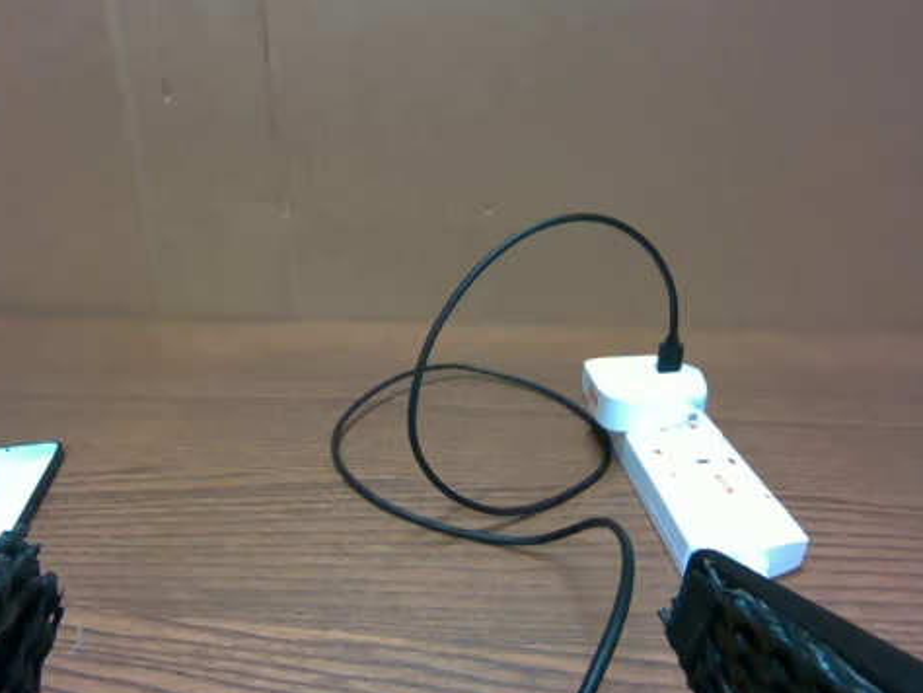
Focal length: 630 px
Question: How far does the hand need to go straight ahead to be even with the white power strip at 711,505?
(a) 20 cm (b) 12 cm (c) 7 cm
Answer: (a) 20 cm

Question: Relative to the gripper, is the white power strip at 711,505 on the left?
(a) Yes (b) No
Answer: (b) No

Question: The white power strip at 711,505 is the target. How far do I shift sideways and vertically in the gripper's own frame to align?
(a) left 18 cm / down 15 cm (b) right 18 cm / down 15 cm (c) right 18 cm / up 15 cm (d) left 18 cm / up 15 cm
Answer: (b) right 18 cm / down 15 cm

